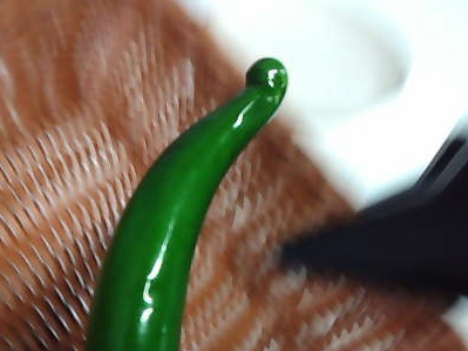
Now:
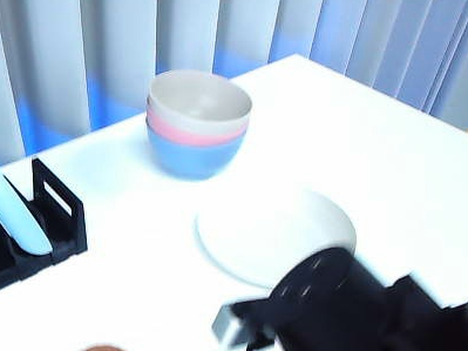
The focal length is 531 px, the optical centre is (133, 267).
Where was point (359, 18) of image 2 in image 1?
out of view
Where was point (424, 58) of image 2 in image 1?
out of view
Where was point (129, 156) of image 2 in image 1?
out of view
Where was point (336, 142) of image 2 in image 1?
out of view
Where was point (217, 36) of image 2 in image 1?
out of view
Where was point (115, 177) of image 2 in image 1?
out of view
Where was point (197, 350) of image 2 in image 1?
hidden
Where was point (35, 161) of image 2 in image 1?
out of view
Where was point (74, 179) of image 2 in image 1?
out of view
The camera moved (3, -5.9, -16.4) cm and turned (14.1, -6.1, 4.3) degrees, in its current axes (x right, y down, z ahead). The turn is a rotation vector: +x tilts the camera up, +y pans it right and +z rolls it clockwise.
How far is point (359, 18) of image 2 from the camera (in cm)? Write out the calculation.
In image 1: out of view, so can't triangulate
Depth: about 111.7 cm
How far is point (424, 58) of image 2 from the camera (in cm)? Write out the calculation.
In image 1: out of view, so can't triangulate
Depth: about 129.7 cm
